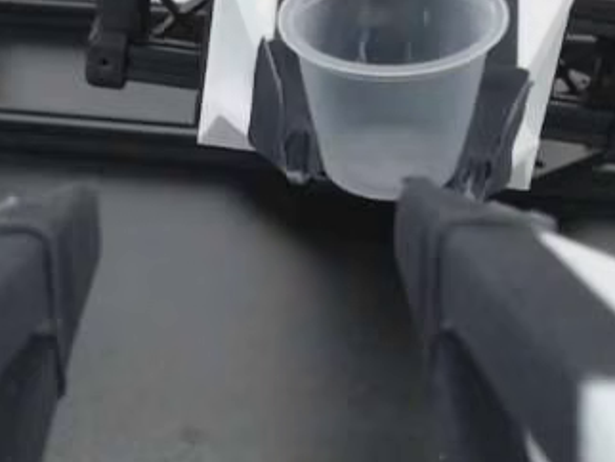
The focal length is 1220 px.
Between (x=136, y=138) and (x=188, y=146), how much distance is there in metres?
0.030

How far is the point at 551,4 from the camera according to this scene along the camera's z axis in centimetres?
31.3

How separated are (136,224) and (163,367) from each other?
0.130 m

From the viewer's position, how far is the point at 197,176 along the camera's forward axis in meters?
0.695

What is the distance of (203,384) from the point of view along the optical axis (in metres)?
0.523

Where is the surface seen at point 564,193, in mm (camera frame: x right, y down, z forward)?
(141, -21, 682)

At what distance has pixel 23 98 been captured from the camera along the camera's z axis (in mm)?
778

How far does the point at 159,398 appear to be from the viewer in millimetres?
513

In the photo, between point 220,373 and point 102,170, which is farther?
point 102,170

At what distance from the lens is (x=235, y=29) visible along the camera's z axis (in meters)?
0.324

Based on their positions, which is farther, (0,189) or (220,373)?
(0,189)

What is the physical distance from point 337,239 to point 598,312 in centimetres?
55.5

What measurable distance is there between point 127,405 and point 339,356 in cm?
9.9

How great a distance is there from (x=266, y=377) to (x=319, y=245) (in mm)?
117

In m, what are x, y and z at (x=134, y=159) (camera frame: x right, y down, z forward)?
(-0.101, -0.042, 0.706)

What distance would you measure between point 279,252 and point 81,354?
0.129 m

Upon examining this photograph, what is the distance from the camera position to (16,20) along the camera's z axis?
887mm

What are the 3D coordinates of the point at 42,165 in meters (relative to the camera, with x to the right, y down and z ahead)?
(-0.153, -0.038, 0.698)

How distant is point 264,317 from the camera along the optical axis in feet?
1.868

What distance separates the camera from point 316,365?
1.769 feet
